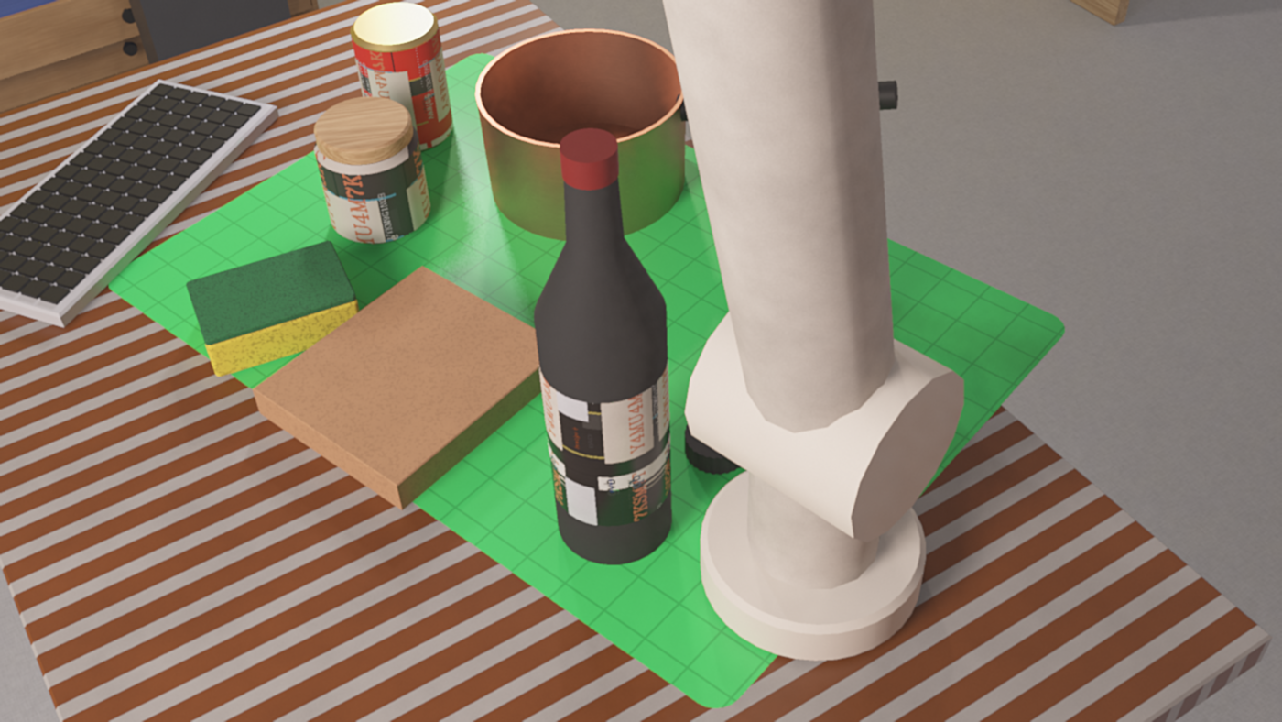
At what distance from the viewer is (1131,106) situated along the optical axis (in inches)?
108.21

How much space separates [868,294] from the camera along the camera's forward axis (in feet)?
2.148

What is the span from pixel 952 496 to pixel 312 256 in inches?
20.04

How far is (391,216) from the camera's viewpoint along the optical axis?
3.650 feet

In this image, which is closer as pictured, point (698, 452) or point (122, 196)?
point (698, 452)

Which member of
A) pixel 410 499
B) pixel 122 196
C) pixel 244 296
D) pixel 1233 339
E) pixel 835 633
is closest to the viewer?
pixel 835 633

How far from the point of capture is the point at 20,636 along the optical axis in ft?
6.330

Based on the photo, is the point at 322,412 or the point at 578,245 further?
the point at 322,412

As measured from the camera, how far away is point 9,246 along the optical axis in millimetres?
1121

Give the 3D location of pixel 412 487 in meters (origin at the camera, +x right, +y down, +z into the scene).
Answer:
(-0.153, 0.085, 0.930)

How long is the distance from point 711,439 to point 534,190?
385 millimetres

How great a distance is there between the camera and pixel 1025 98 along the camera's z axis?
9.122ft

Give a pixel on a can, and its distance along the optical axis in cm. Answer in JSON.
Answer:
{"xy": [406, 66], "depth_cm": 115.8}

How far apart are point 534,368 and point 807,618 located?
11.13 inches

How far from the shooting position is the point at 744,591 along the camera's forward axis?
834 mm

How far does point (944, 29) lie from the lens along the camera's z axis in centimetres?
297.2

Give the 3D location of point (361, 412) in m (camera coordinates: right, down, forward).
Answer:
(-0.193, 0.036, 0.962)

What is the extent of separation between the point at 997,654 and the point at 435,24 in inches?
27.05

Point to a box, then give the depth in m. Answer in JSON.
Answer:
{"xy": [407, 385], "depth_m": 0.980}
